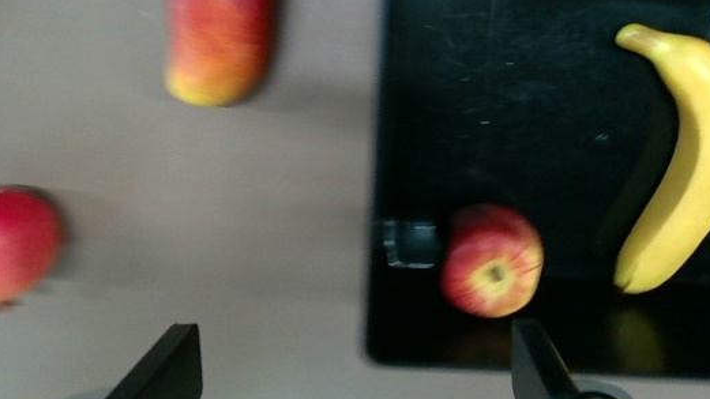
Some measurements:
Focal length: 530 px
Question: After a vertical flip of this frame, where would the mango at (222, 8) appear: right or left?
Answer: left

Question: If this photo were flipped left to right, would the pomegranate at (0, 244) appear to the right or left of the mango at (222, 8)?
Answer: right

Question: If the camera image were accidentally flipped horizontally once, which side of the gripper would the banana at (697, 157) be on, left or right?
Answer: left

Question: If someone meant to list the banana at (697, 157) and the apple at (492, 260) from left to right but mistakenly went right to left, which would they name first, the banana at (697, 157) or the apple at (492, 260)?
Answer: the banana

